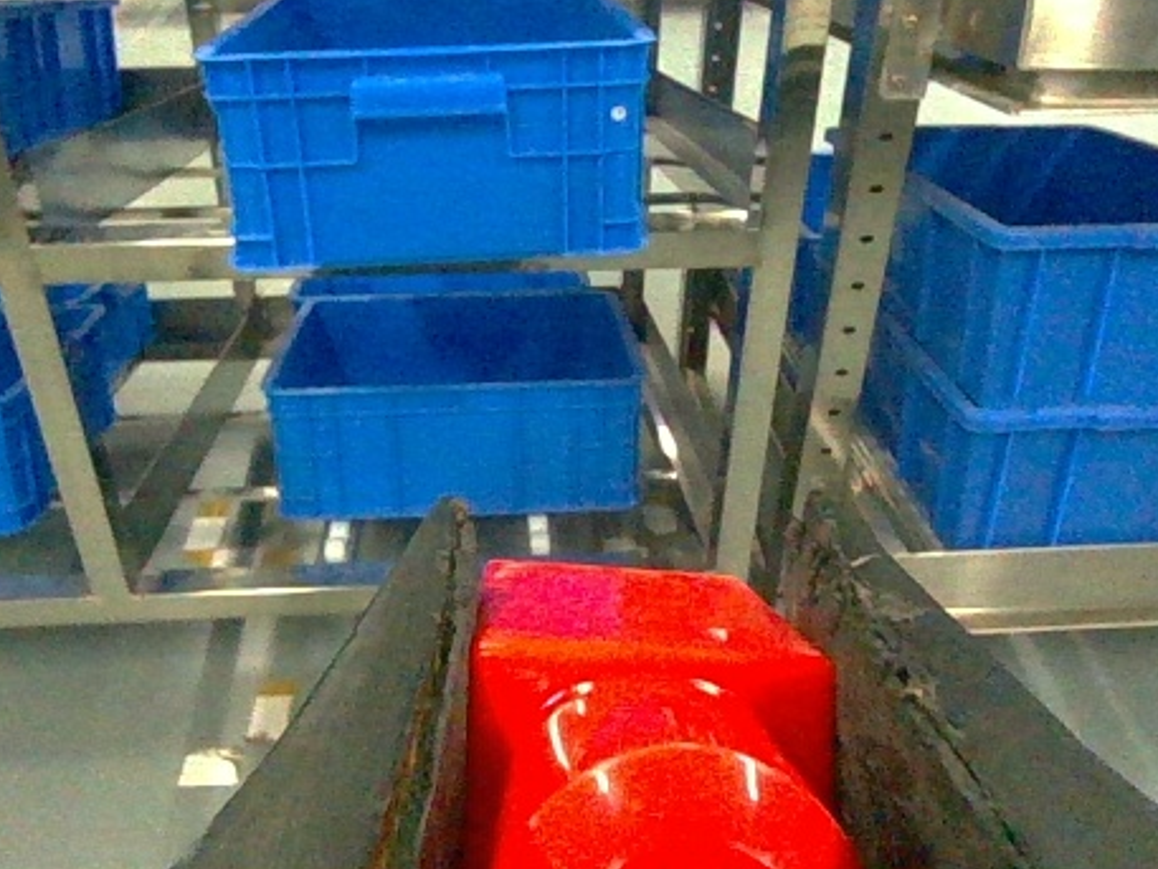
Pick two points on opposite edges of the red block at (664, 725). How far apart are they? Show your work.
Real span ≈ 3.0 cm
Endpoints: (470, 725), (832, 725)
Apparent span = 832 - 470 = 362 px
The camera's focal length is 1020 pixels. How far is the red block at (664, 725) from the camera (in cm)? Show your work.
Depth = focal length · real span / apparent span = 1020 · 3.0 / 362 = 8.5 cm
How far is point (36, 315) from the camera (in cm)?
89.2
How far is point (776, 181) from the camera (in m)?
0.86
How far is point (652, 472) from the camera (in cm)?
130.9
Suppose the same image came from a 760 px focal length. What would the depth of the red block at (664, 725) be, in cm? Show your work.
Depth = focal length · real span / apparent span = 760 · 3.0 / 362 = 6.3 cm
